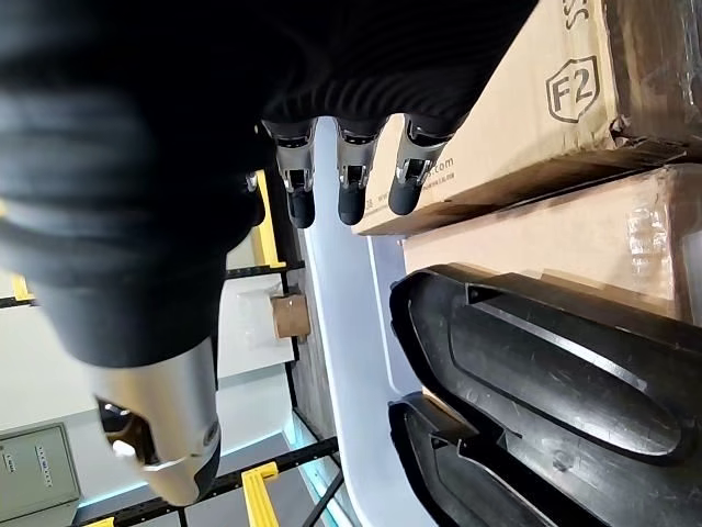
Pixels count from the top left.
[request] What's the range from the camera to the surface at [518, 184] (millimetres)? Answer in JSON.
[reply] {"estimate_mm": 222}
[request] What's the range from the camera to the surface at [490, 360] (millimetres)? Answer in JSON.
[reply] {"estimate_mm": 271}
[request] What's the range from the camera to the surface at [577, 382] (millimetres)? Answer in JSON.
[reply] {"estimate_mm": 209}
